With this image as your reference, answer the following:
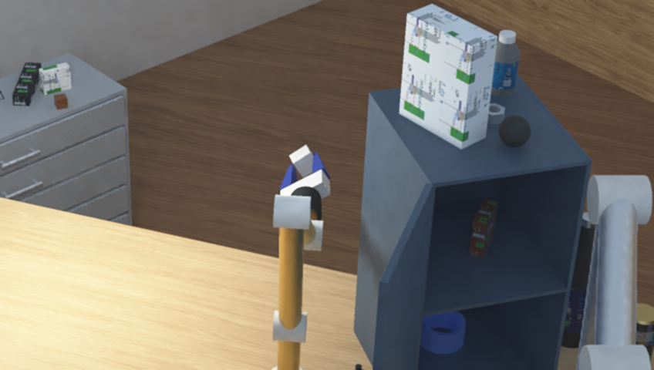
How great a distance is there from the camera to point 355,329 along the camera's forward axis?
301.3 centimetres

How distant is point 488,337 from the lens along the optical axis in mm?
3019

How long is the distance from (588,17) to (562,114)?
0.427 metres

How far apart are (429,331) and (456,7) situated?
3171 mm

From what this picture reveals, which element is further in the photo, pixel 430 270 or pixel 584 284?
pixel 584 284

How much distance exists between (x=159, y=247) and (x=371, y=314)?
23.05 inches

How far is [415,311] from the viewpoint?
100.68 inches

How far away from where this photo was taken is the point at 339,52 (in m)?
5.602

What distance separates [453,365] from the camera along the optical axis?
9.645 feet

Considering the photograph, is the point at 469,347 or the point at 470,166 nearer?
the point at 470,166

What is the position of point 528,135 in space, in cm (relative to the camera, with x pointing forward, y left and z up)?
(255.7, -34.9, 8.6)

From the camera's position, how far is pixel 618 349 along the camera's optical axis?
227.1cm

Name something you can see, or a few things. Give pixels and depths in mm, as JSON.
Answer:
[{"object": "box", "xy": [447, 75], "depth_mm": 2527}]

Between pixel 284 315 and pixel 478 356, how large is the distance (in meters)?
0.459

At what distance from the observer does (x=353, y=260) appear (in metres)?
4.496

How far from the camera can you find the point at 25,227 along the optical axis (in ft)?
10.785

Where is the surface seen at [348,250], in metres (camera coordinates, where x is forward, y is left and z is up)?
(4.534, -0.065, -0.203)
